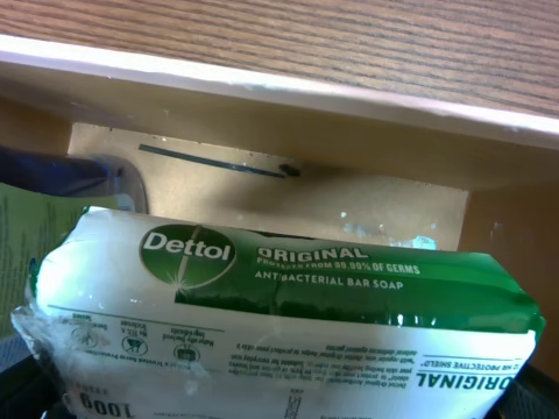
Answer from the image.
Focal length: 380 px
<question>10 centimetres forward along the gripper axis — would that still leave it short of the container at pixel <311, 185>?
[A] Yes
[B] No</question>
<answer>[B] No</answer>
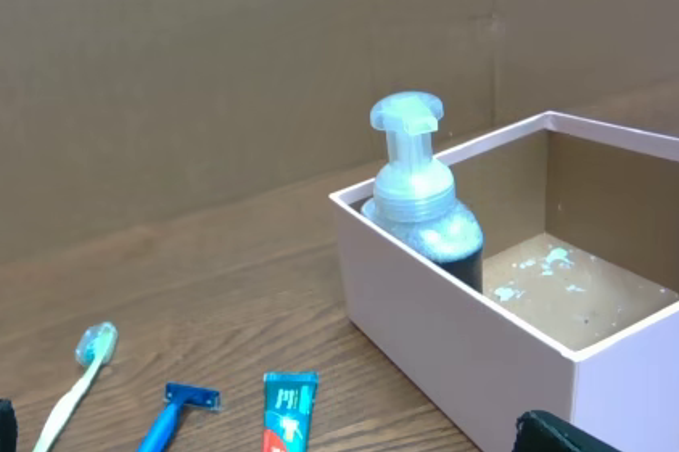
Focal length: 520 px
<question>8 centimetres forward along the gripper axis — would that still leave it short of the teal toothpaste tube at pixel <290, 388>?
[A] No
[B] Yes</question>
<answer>[B] Yes</answer>
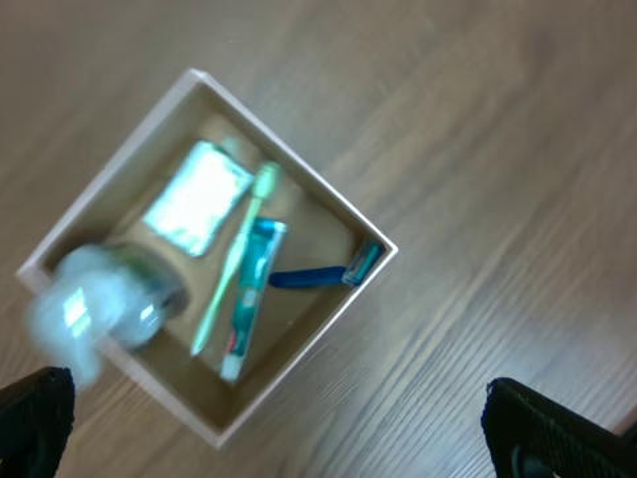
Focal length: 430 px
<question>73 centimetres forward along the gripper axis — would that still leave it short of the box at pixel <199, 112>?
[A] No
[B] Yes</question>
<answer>[A] No</answer>
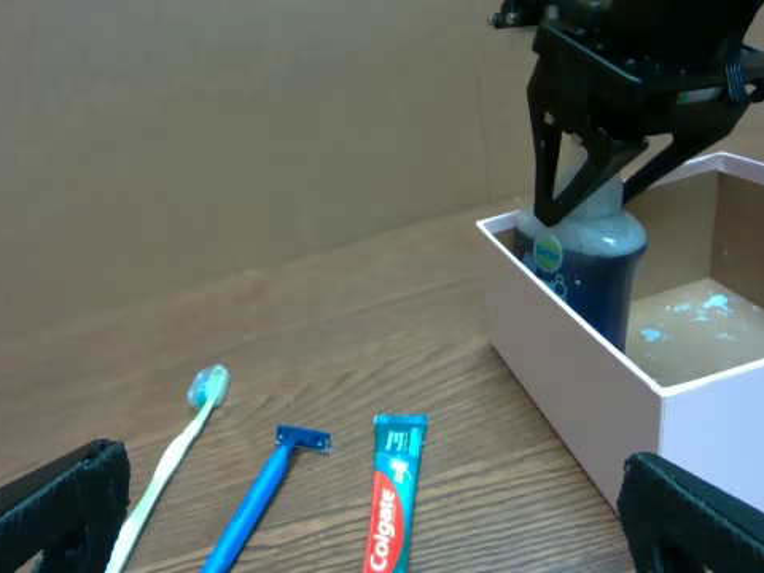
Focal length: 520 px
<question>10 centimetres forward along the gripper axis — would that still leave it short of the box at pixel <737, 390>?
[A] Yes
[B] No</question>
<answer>[B] No</answer>
